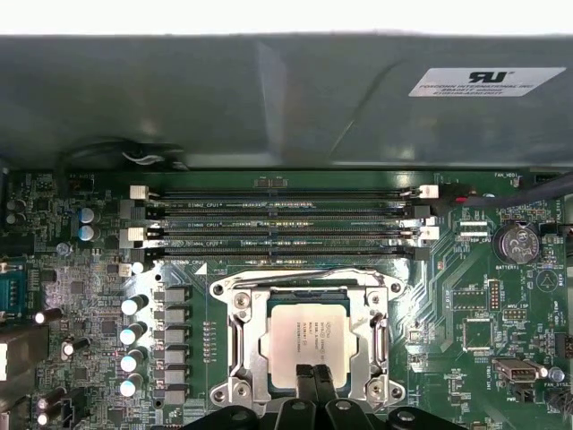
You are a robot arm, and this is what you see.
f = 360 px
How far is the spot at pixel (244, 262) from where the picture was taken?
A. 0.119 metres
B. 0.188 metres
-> B
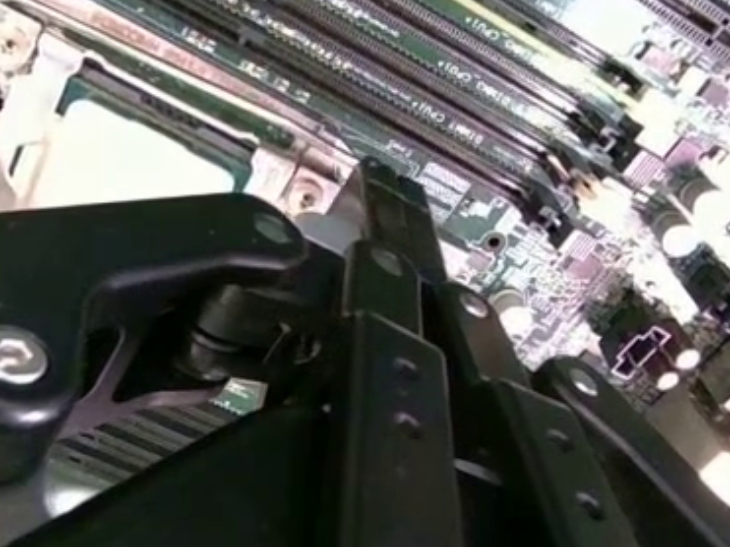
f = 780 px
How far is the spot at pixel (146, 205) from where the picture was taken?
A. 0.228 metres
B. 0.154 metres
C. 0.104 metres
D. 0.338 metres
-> C
